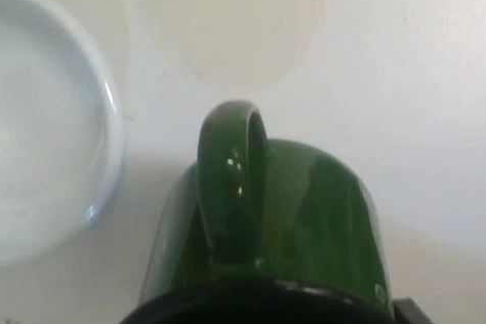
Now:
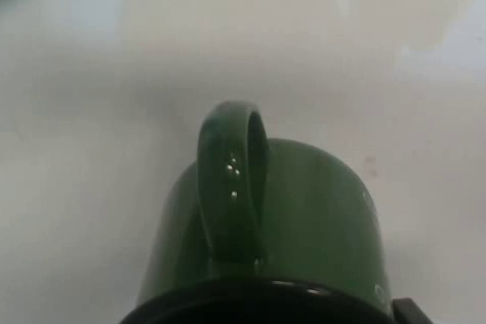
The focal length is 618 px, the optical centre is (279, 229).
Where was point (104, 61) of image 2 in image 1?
[118, 276]
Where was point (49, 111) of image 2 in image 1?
[77, 308]
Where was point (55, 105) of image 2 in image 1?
[82, 304]
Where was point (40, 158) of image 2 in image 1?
out of view
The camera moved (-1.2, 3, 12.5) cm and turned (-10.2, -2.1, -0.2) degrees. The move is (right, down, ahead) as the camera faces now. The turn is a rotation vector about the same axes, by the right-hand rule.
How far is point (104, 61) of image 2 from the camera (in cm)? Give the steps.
Match in image 1: (118, 276)
Lens distortion: small
With the camera's turn undone = (118, 276) rotated by (10.2, 2.1, 0.2) degrees = (142, 165)
Parallax in y = 165 - 61 = 104 px
Pixels from centre = 165 - 229 = -64 px
Depth = (focal length · move down - pixels from centre · move ahead) / parallax = (618 · 3 - (-64) · 12.5) / 104 = (1854 - (-800)) / 104 = 2654 / 104 = 25.5 cm
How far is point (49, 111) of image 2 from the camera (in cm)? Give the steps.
Match in image 1: (77, 308)
Lens distortion: small
With the camera's turn undone = (77, 308) rotated by (10.2, 2.1, 0.2) degrees = (103, 197)
Parallax in y = 197 - 111 = 86 px
Pixels from centre = 197 - 229 = -32 px
Depth = (focal length · move down - pixels from centre · move ahead) / parallax = (618 · 3 - (-32) · 12.5) / 86 = (1854 - (-400)) / 86 = 2254 / 86 = 26.2 cm
